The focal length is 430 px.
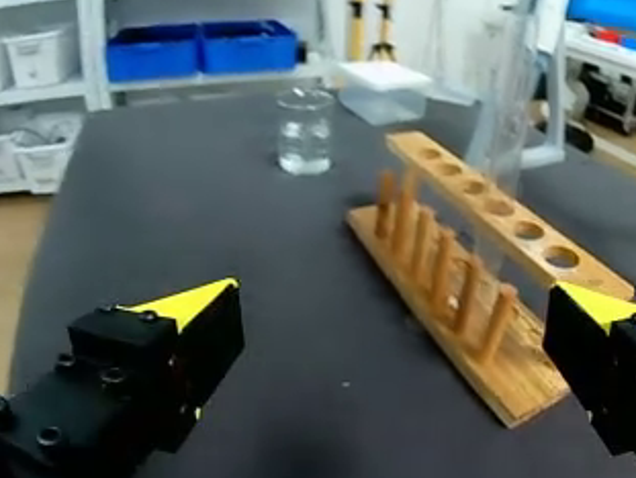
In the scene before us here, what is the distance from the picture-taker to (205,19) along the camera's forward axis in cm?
205.5

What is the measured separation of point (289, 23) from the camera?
2.188 meters

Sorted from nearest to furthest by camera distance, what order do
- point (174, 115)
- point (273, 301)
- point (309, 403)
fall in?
point (309, 403), point (273, 301), point (174, 115)

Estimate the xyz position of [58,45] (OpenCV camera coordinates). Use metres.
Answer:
(-1.172, -0.728, 1.493)

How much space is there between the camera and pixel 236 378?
0.263 m

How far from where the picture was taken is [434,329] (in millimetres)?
281

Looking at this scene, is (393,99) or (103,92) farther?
(103,92)

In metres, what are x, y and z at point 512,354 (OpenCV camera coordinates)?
(0.118, 0.079, 0.250)

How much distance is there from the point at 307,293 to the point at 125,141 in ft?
1.293

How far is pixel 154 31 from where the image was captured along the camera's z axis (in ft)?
6.334

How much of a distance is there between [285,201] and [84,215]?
8.55 inches

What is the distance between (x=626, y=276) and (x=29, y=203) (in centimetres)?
219.0

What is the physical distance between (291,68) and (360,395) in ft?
5.714

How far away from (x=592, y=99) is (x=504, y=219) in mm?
3369

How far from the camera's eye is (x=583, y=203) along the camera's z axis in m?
0.421

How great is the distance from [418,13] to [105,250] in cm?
257.1

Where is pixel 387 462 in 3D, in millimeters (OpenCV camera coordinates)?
(31, 125, 213)

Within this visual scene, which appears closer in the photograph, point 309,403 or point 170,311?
point 170,311

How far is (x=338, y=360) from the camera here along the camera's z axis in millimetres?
276

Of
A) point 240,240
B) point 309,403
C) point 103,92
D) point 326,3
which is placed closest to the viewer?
point 309,403

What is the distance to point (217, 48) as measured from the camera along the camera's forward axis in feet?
5.267

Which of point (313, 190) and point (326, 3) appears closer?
point (313, 190)

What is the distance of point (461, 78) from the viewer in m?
2.728
